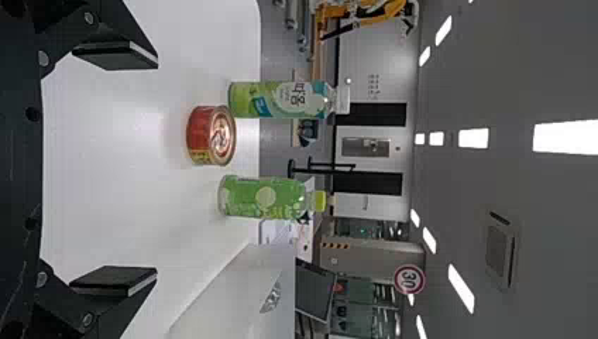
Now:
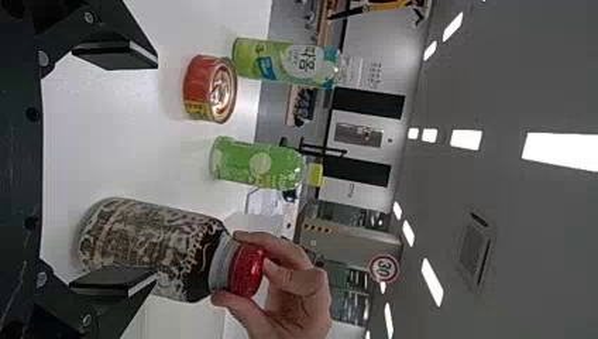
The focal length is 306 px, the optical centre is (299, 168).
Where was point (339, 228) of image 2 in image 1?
[358, 242]
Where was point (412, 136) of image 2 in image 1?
[419, 141]
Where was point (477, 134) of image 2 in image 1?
[484, 132]
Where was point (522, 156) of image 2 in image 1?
[533, 148]
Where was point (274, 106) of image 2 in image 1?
[278, 130]
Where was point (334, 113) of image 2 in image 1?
[339, 129]
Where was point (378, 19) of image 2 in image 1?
[369, 32]
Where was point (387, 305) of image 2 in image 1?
[418, 318]
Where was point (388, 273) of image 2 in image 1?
[414, 284]
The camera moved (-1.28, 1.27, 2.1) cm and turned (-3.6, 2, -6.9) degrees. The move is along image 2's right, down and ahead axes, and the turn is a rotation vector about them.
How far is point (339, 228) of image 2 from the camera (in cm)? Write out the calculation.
In image 1: (358, 242)
Lens distortion: small
Without the rotation = (358, 242) rotated by (3.6, -2, 6.9) degrees = (338, 227)
Shift in x = 338 − 339 = -1 px, too small to triangulate
Depth by eye ≈ 766.3 cm
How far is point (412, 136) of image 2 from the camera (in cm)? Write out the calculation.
In image 1: (419, 141)
Lens distortion: small
Without the rotation = (419, 141) rotated by (3.6, -2, 6.9) degrees = (411, 136)
Shift in x = 411 − 412 = -1 px, too small to triangulate
Depth by eye ≈ 845.9 cm
